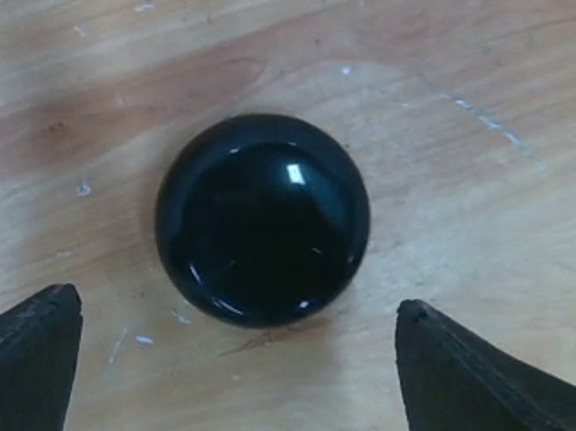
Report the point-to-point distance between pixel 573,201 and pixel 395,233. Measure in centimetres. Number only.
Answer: 4.8
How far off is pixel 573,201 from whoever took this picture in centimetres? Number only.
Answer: 18.3
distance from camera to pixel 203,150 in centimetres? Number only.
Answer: 14.8
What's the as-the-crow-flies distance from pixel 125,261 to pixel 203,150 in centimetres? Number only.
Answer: 3.8
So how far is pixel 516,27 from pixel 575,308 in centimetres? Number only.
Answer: 7.5
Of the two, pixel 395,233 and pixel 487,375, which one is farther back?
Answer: pixel 395,233
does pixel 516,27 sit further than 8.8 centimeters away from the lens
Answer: yes
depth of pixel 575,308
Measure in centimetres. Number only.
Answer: 18.8
